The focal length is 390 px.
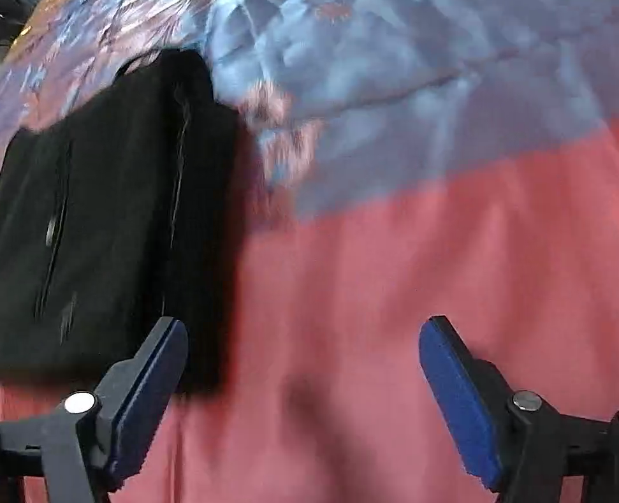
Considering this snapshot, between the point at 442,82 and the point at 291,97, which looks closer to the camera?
the point at 442,82

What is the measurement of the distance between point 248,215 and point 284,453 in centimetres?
12.8

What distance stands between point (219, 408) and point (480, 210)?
156mm

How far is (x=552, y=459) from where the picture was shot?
5.8cm

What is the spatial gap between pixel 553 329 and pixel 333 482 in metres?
0.110

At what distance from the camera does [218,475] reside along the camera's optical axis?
167 millimetres

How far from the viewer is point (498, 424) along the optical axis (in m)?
0.073

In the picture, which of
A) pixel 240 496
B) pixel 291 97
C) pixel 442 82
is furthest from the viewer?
pixel 291 97

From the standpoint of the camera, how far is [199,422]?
0.184 m

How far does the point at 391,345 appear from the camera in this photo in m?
0.163

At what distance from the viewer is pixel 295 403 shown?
0.559 feet

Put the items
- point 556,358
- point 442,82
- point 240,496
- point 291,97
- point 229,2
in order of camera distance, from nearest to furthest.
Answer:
point 556,358
point 240,496
point 442,82
point 291,97
point 229,2

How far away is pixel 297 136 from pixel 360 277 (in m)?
0.096

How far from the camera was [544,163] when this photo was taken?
0.159m

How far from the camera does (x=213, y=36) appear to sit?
306 mm

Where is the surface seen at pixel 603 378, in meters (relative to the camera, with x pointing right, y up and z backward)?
(0.116, -0.053, -0.118)

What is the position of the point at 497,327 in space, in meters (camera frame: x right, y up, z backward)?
(0.076, -0.032, -0.146)

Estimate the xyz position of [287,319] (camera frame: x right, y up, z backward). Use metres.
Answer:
(-0.011, -0.032, -0.188)

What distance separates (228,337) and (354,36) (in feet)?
0.677

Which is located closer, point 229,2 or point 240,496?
point 240,496

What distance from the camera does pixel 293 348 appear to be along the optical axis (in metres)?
0.181

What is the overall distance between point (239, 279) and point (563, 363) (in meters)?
0.161
